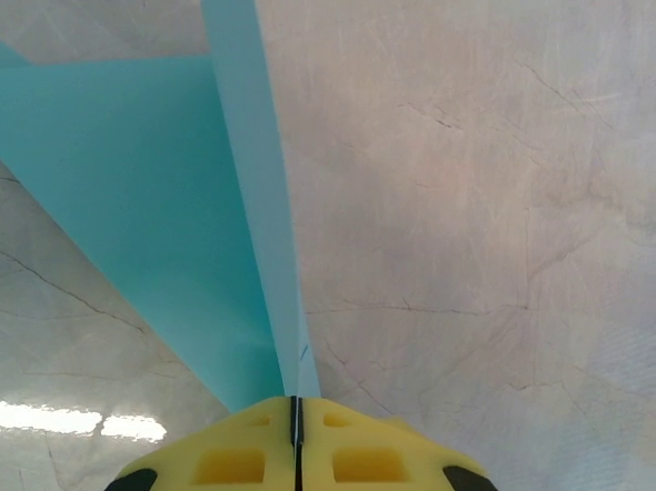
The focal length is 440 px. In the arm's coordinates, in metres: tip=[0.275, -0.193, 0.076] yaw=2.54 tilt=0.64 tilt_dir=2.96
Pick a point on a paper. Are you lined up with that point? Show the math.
Paper: pixel (116, 143)
Where the gripper would land if lowered vertically: (192, 333)
Gap right in the image ≈ -0.019 m
Gap up in the image ≈ 0.060 m
Image right, in the arm's axes = (cos(yaw), sin(yaw)) = (cos(2.54), sin(2.54)) = (-0.824, 0.566)
Image up, in the arm's axes = (-sin(yaw), cos(yaw)) = (-0.566, -0.824)
Move = gap right × image right + gap up × image up = -0.019 × (-0.824, 0.566) + 0.060 × (-0.566, -0.824) = (-0.018, -0.060) m
New position = tip + move = (0.275, -0.193) + (-0.018, -0.060) = (0.257, -0.253) m
Distance to move = √((-0.018)² + (-0.060)²) = 0.063 m
Lined up (within 0.02 m)? 0.063 ≥ 0.02, so no
